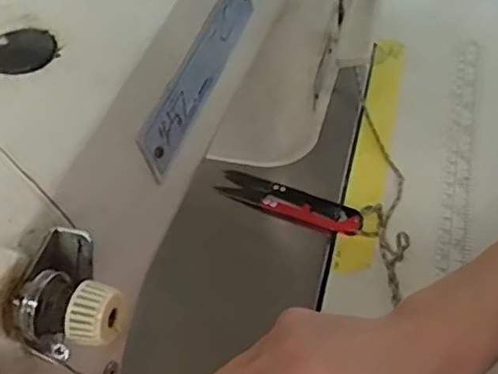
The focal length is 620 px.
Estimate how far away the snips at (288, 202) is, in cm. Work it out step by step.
Opposite edges: (214, 187), (357, 234)
Actual size ≈ 10.2 cm
Size in the image = √((357 - 214)² + (234 - 187)²) = 151 px
Depth = focal length · actual size / size in the image = 620 · 10.2 / 151 = 41.9 cm
